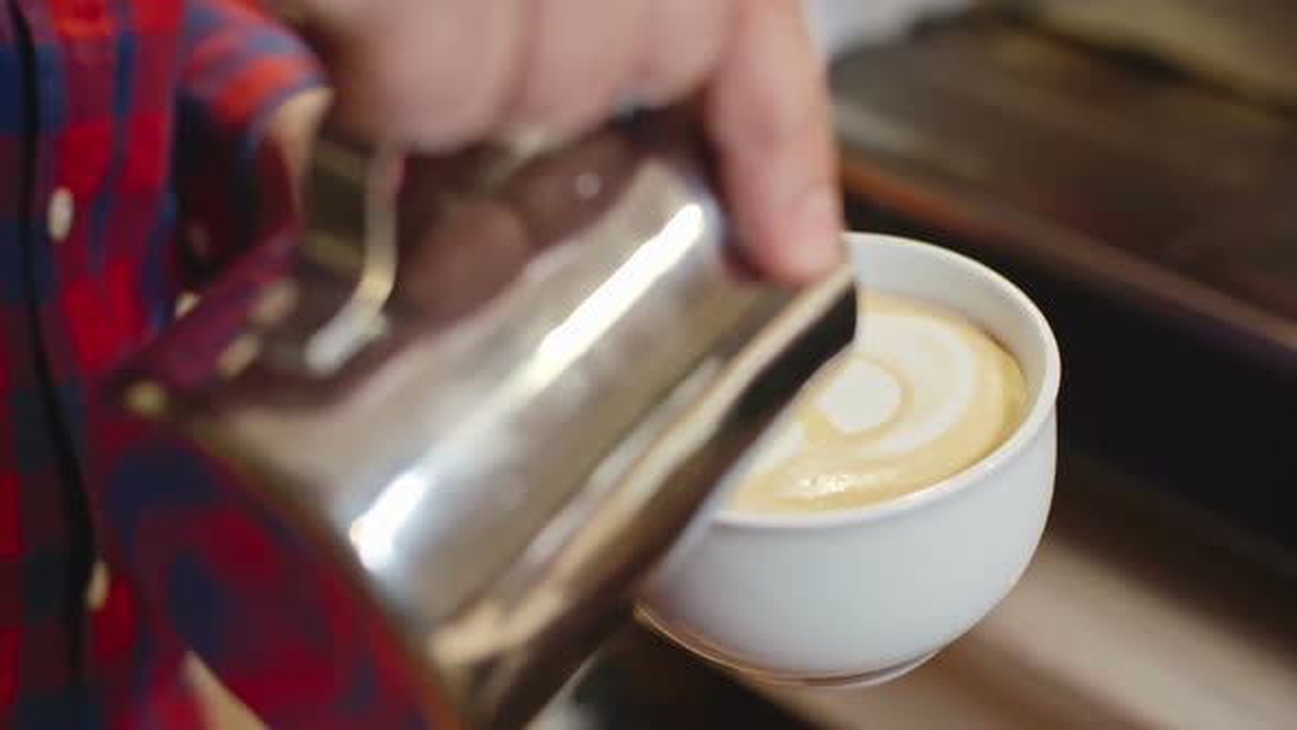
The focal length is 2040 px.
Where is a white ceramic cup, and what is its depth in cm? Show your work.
Location: (887, 546)
Opposite edges: (746, 673), (1049, 330)
Apparent span = √((1049 - 746)² + (673 - 330)²) = 458 px
Physical span ≈ 10.5 cm
Distance = focal length × physical span / apparent span = 2040 × 10.5 / 458 = 46.8 cm
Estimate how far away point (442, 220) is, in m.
0.39
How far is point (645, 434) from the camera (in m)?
0.39
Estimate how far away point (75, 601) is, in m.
0.59
